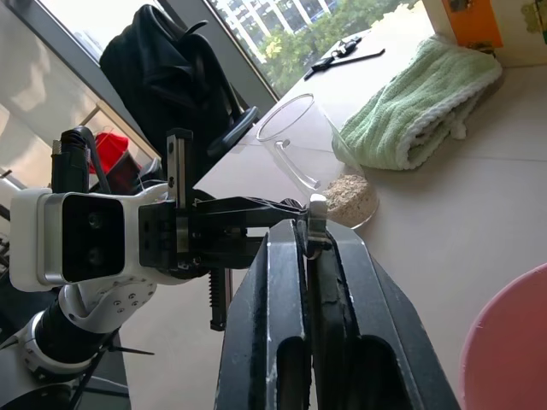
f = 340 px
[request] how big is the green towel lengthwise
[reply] 150 millimetres, roughly.
